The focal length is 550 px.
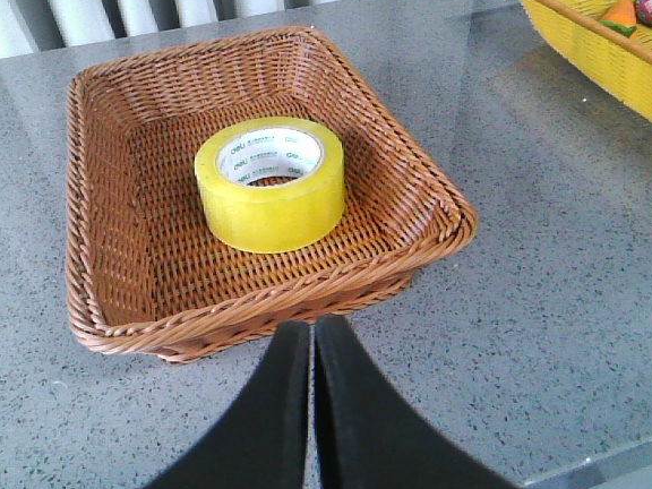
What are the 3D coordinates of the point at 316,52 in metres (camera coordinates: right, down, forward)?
(-0.009, -0.185, 0.526)

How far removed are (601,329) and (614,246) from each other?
0.260ft

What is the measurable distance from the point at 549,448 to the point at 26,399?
0.984ft

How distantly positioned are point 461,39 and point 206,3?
32.7 centimetres

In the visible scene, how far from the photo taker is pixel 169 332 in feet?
0.930

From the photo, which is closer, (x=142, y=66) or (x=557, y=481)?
(x=557, y=481)

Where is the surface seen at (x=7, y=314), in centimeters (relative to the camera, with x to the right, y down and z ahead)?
(-21.8, 4.7, 38.5)

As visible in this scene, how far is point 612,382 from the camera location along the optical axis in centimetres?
33.0

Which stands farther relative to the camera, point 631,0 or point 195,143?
point 631,0

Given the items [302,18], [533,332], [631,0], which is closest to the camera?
[533,332]

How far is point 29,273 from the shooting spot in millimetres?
411

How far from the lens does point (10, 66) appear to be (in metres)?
0.649

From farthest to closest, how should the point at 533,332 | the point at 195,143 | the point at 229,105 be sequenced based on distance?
the point at 229,105, the point at 195,143, the point at 533,332

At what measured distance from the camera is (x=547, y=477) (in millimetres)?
295

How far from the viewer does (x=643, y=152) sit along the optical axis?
481 millimetres

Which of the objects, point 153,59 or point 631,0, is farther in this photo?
point 631,0

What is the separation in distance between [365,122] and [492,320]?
7.30 inches

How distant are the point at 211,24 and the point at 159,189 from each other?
35.9cm

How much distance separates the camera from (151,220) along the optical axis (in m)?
0.431

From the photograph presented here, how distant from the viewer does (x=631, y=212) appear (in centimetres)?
42.9

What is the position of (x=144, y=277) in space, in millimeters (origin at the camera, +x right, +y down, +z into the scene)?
(-123, 22, 379)

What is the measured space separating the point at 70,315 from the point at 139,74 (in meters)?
0.293

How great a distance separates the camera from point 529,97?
1.827ft
